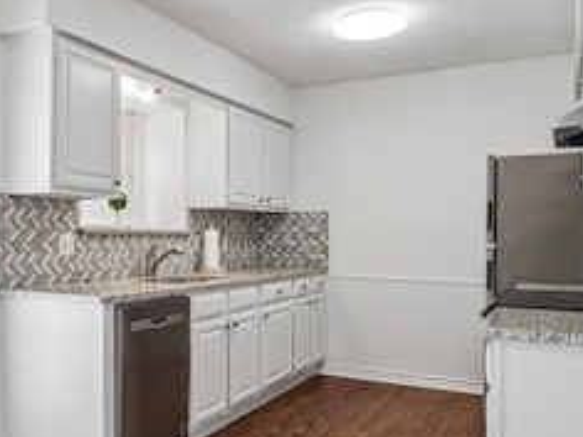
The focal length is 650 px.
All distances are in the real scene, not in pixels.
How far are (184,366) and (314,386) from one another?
2052 mm

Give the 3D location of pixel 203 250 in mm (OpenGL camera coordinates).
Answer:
(-689, -248, -4832)

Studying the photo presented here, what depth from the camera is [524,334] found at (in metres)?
1.96

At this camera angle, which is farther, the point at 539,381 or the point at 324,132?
the point at 324,132

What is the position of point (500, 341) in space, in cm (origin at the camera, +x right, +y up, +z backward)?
(59, -37, -204)

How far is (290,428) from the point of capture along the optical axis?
394cm

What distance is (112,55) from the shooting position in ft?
11.2

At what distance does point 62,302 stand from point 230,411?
4.82 feet

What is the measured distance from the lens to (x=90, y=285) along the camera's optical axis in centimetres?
328

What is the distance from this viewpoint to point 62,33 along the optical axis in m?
3.01

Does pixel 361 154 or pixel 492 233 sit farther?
pixel 361 154

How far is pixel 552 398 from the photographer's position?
197cm

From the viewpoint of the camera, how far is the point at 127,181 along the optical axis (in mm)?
4448

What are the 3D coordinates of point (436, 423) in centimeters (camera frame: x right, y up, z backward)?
(85, -128, -420)

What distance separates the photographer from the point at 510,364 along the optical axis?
6.65 feet

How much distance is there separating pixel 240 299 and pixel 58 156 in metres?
1.52

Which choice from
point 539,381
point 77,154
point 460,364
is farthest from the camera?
point 460,364

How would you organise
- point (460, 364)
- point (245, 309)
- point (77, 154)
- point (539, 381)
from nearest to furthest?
point (539, 381) → point (77, 154) → point (245, 309) → point (460, 364)

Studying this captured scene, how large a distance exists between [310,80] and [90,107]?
2682 mm

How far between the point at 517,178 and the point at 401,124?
1467mm

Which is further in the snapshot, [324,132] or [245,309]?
[324,132]

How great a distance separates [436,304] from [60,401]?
3247 mm

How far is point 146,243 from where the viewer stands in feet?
14.0
